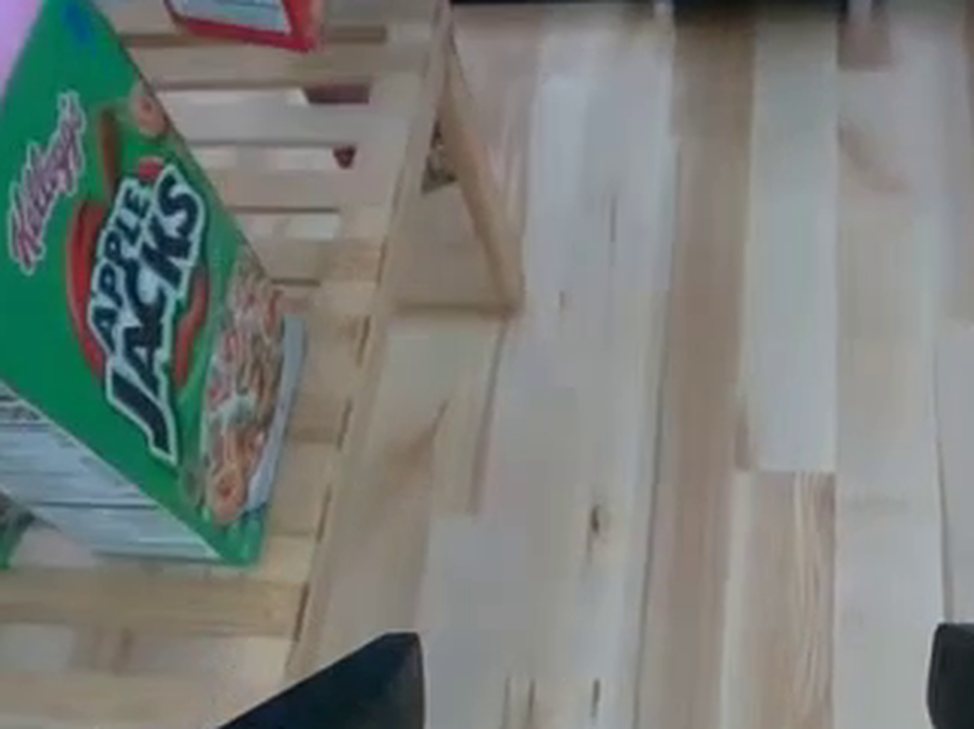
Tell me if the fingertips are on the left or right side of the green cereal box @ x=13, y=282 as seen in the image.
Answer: right
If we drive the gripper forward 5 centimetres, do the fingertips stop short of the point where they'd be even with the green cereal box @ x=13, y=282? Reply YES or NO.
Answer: YES
